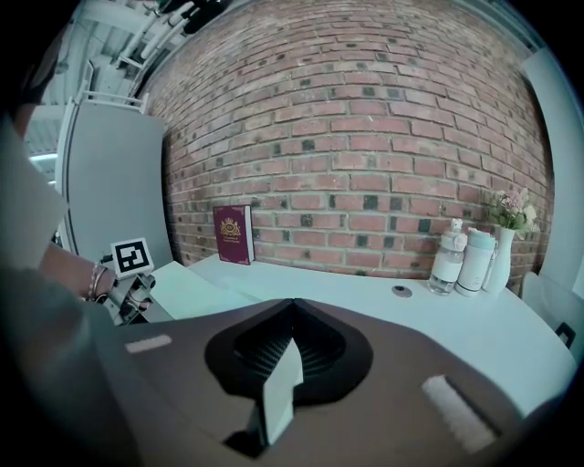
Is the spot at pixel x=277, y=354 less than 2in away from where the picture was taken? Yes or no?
no
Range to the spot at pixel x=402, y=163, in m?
0.304m
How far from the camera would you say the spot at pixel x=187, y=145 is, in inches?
20.7in
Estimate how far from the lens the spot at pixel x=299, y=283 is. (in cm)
39.0cm
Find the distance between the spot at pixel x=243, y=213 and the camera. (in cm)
44.6cm
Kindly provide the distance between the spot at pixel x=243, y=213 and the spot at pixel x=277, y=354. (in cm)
42.3cm
